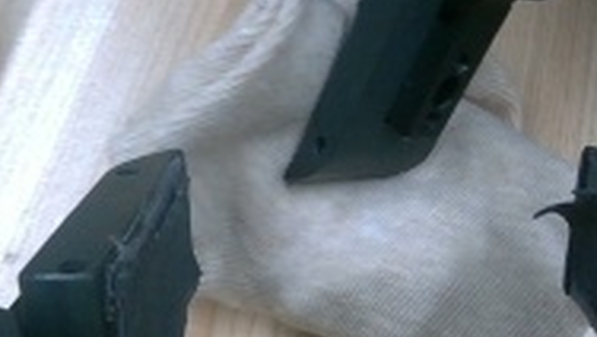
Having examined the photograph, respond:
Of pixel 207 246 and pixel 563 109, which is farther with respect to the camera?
pixel 563 109

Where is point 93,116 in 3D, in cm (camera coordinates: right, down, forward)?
(-4.3, -1.1, 14.9)

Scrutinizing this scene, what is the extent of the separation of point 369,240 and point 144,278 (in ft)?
0.156

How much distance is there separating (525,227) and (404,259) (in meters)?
0.021

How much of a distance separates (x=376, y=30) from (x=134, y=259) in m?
0.049

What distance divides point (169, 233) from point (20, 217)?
0.222ft

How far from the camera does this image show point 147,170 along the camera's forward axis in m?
0.091

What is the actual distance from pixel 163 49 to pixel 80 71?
18 millimetres

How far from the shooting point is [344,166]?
0.111 metres

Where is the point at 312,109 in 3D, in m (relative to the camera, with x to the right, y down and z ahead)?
(0.002, -0.009, 0.111)

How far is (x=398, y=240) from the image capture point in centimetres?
11.5

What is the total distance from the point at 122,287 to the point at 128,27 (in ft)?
0.319

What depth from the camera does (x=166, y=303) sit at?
8.5 centimetres

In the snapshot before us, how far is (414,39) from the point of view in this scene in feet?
0.334

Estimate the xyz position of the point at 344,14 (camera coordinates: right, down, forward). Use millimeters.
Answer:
(7, -24, 111)

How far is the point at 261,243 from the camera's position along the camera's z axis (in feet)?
0.385

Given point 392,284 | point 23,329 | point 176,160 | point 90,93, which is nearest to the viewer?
point 23,329

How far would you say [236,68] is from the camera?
10.5 centimetres

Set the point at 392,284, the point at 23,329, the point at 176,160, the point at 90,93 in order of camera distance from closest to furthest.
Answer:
the point at 23,329, the point at 176,160, the point at 392,284, the point at 90,93

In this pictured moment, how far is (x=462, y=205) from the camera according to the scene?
117 mm

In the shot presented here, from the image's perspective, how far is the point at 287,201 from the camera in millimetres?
117

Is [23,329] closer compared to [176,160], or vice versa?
[23,329]

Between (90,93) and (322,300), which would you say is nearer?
(322,300)
